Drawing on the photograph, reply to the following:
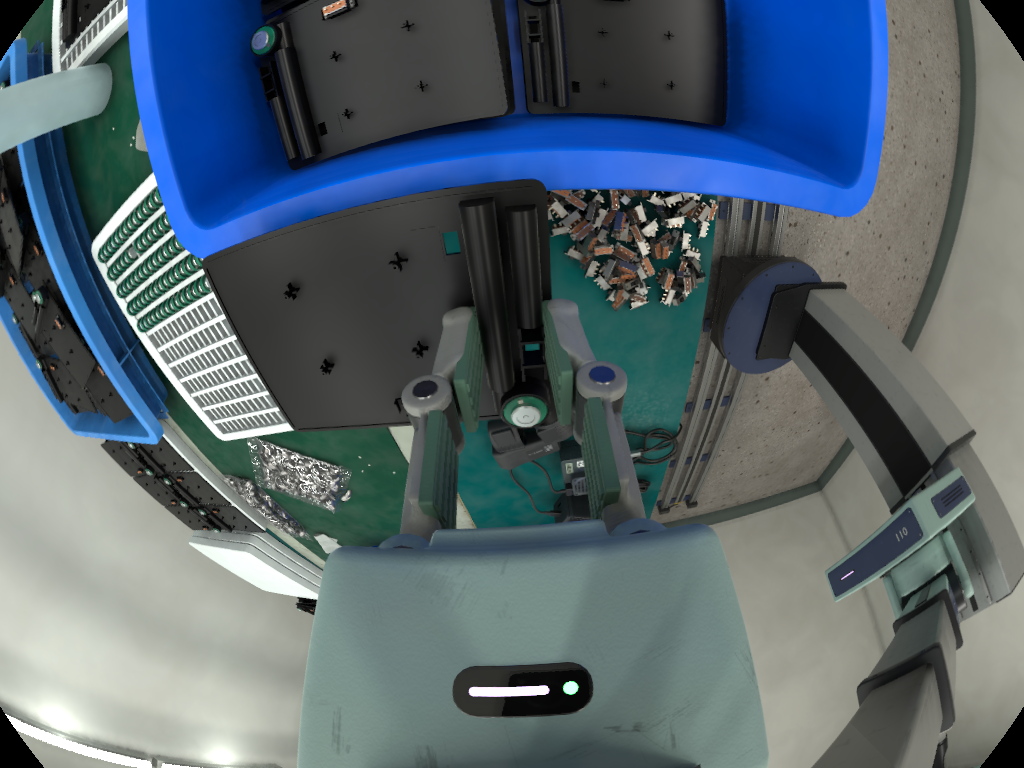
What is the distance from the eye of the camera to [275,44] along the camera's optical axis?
0.116 metres

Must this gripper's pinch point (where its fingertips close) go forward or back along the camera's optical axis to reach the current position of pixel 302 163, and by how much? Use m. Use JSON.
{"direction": "forward", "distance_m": 0.049}

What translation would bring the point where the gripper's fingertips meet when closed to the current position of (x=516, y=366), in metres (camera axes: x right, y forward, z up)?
(0.002, 0.027, -0.005)

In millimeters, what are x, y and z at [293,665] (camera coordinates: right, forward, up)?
(-970, 1068, -1249)

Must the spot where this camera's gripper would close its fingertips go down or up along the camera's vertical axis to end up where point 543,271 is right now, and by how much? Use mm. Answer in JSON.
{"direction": "up", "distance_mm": 30}

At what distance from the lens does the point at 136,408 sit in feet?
0.990

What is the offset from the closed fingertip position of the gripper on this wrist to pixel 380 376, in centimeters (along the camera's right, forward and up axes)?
(-6.2, 2.8, -0.9)

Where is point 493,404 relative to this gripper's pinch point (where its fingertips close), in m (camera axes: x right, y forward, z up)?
(-0.010, 0.043, -0.023)

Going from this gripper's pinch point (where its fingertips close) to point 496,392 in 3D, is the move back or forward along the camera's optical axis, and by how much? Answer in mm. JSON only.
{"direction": "forward", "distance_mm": 30}

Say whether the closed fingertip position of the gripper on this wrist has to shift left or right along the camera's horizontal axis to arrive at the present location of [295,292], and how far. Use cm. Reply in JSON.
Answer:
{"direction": "left", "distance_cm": 8.9}

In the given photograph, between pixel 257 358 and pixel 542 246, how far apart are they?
147mm

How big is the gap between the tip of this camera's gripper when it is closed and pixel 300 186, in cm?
13.4

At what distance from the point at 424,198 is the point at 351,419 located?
12.3 centimetres

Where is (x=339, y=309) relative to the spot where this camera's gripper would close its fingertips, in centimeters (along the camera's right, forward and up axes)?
(-7.3, 0.3, 1.9)

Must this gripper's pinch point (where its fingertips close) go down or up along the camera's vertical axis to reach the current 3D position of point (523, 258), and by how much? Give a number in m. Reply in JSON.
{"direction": "up", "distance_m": 0.030}

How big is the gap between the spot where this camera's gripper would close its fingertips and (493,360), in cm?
1.3

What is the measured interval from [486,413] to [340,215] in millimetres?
115

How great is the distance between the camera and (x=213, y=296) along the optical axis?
10.89 inches

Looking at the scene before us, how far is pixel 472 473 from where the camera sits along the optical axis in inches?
20.15

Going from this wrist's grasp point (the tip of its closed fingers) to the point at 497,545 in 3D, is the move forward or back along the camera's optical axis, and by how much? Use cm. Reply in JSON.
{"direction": "back", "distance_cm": 7.7}
